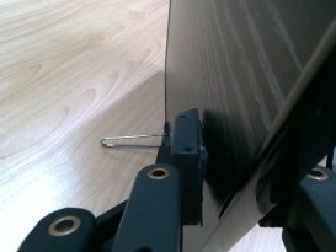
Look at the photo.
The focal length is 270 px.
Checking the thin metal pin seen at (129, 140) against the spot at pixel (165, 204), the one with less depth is the spot at pixel (165, 204).
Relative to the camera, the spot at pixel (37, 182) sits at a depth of 250 millimetres.
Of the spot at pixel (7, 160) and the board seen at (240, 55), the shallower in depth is the board seen at (240, 55).
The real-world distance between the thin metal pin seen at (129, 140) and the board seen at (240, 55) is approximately 251 millimetres.
